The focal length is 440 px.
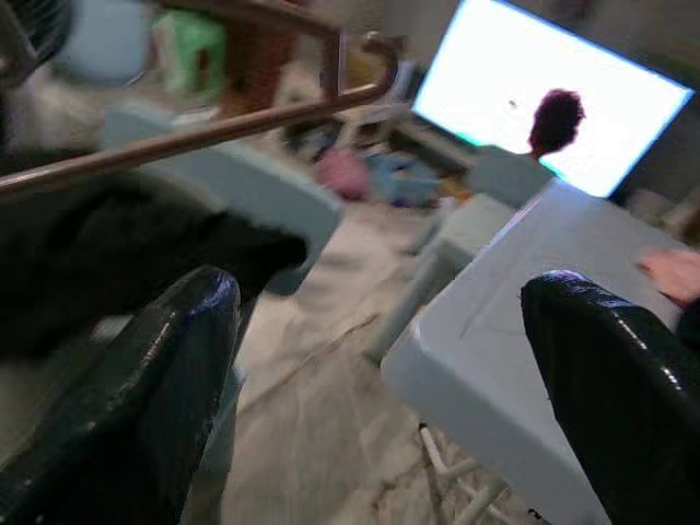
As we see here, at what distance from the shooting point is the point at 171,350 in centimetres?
6.7

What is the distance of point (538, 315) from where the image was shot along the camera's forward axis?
3.71 inches

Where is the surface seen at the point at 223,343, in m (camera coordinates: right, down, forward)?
(-0.026, 0.018, 0.091)

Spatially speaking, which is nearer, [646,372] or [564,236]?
[646,372]

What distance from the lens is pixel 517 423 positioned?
227mm

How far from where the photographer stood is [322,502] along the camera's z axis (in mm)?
931

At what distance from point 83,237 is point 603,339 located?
439 mm

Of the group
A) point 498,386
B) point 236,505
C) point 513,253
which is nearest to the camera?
point 498,386

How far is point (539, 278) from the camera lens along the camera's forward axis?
9.9cm

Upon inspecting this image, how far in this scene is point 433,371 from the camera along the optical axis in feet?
0.799

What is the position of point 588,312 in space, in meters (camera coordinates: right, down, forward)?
(0.042, 0.010, 0.078)

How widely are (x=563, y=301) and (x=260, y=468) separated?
988 mm

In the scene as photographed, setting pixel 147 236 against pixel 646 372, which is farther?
pixel 147 236

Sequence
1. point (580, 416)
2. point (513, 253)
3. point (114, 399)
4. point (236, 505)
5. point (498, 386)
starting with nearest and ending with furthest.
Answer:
1. point (114, 399)
2. point (580, 416)
3. point (498, 386)
4. point (513, 253)
5. point (236, 505)

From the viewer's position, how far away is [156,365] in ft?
0.210

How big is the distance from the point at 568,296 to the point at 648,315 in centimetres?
1.4

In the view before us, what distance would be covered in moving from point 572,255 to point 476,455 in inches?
13.57

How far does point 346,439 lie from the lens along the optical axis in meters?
1.076

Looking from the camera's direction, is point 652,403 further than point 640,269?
No

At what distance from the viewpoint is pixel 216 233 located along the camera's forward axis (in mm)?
494

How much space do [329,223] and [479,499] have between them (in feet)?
1.664

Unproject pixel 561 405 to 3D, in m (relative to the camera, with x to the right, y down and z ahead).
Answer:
(0.042, 0.029, 0.087)

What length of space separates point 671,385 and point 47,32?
852 millimetres
